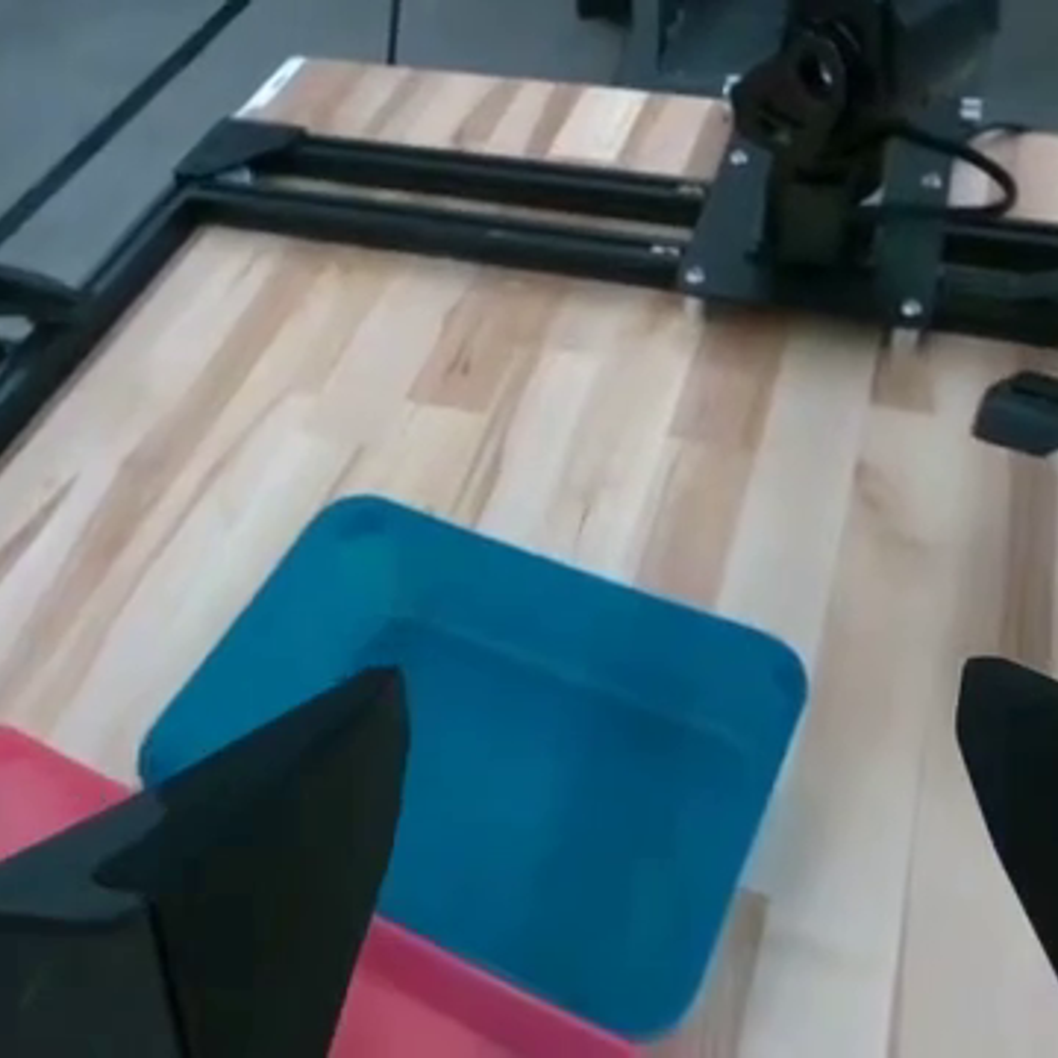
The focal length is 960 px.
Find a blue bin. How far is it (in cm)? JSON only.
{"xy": [603, 703], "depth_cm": 36.9}
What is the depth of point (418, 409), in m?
0.469
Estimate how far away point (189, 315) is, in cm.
52.5
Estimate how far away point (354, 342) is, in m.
0.502
